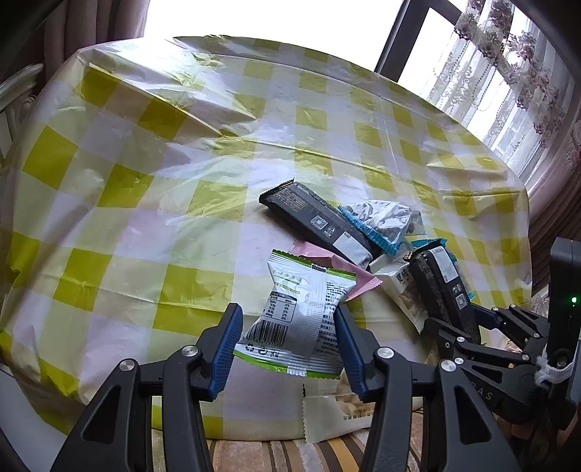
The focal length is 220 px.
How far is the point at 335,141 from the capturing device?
13.15 inches

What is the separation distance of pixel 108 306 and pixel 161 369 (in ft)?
0.348

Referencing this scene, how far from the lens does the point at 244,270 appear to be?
18.0cm

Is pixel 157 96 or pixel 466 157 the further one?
pixel 466 157

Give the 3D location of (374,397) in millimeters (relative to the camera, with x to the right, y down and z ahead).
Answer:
(31, 52, 62)

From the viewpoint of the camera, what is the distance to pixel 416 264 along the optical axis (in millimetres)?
186

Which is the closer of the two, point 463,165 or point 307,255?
point 307,255

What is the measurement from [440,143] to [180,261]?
1.917 feet

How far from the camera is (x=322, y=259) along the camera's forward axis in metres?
0.172

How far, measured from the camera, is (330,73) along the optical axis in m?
0.367

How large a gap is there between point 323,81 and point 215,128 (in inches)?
10.55

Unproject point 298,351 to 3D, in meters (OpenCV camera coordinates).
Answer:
(0.006, 0.049, 0.102)

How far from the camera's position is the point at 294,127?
1.065 feet

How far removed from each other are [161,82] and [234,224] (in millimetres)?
244

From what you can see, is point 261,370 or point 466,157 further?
point 466,157

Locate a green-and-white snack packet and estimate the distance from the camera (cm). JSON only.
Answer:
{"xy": [305, 311], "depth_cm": 10.6}

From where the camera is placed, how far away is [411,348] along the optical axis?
0.170 metres

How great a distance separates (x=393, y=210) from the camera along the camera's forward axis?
217 mm
